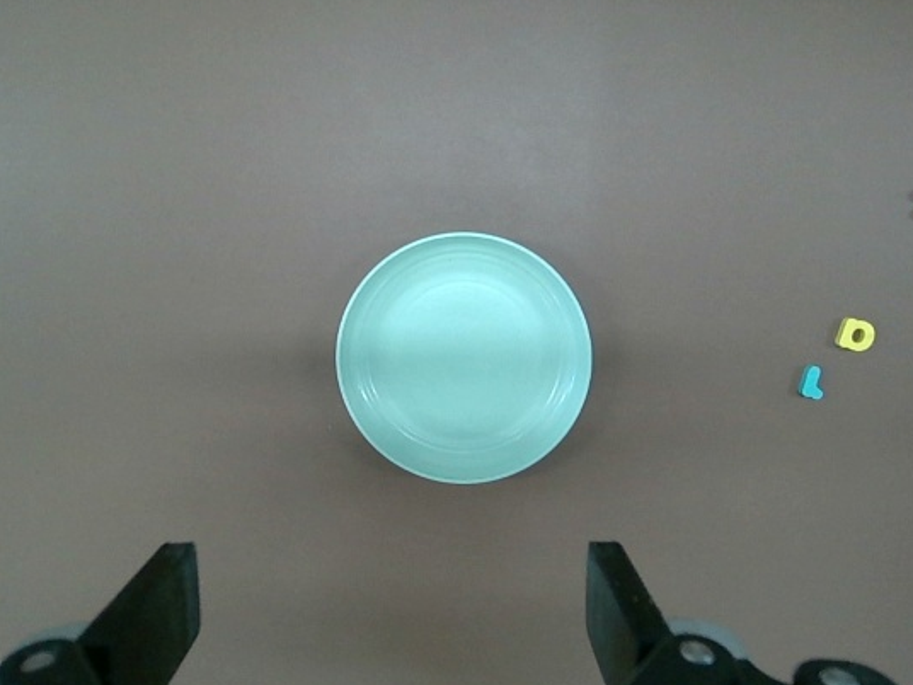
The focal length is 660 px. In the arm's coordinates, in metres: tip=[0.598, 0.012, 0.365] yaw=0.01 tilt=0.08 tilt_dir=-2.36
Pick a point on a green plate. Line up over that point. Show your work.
Green plate: pixel (462, 341)
Where the gripper would land: (448, 320)
Gap right in the picture ≈ 0.010 m
Gap up in the picture ≈ -0.018 m
Picture right, in the arm's axes = (cos(yaw), sin(yaw)) = (cos(0.01), sin(0.01)) = (1.000, 0.010)
Picture up, in the arm's axes = (-sin(yaw), cos(yaw)) = (-0.010, 1.000)
Move = gap right * picture right + gap up * picture up = 0.010 * (1.000, 0.010) + (-0.018) * (-0.010, 1.000) = (0.010, -0.018) m
Target = tip + move = (0.598, 0.012) + (0.010, -0.018) = (0.608, -0.006) m
Distance to move = sqrt(0.010^2 + (-0.018)^2) = 0.021 m
Already lined up (within 0.02 m)? 0.021 >= 0.02, so no
